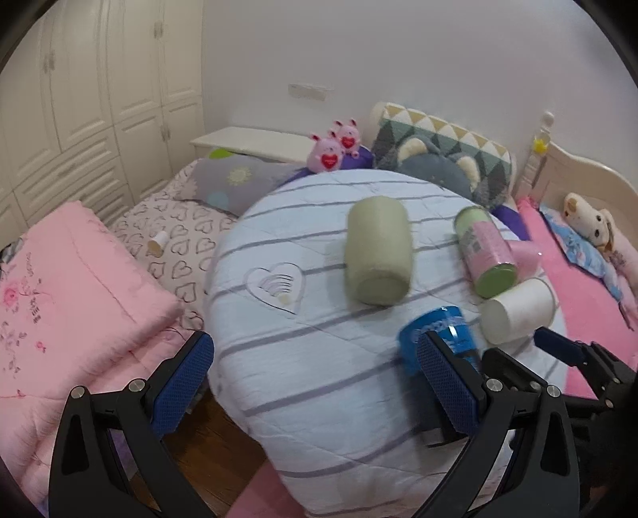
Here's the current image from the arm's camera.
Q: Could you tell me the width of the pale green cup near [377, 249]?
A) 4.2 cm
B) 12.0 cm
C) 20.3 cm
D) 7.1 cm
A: D) 7.1 cm
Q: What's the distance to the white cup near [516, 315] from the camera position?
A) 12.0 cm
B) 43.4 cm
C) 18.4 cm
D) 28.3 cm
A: C) 18.4 cm
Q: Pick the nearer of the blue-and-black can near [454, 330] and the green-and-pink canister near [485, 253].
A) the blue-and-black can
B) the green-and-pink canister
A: A) the blue-and-black can
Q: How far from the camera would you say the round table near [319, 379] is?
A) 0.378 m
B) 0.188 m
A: B) 0.188 m
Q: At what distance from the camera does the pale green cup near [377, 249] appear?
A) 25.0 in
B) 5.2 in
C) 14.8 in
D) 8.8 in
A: D) 8.8 in
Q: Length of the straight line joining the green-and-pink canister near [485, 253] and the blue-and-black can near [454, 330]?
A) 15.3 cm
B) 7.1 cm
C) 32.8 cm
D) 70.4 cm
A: A) 15.3 cm
